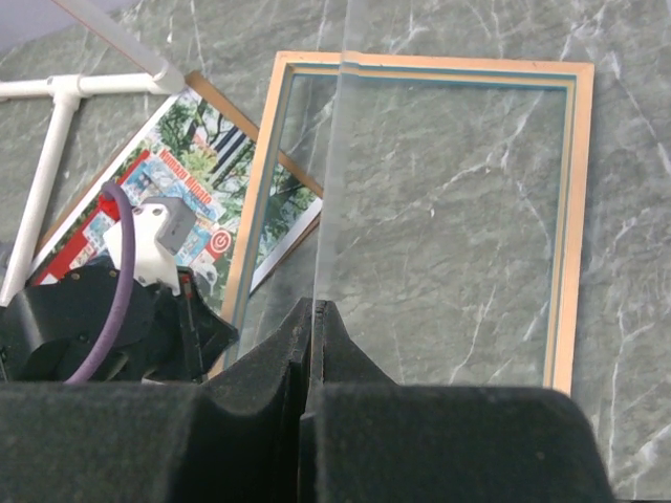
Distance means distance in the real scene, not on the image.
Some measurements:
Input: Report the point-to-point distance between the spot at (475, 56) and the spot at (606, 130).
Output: ~0.162 meters
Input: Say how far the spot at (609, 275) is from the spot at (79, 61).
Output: ~0.793 meters
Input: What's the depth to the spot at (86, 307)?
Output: ~0.249 meters
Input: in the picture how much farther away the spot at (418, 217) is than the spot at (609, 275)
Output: ~0.067 meters
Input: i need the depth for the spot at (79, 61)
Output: ~0.713 meters
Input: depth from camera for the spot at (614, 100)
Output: ~0.454 meters
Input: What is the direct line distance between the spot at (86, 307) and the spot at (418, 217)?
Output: ~0.338 meters
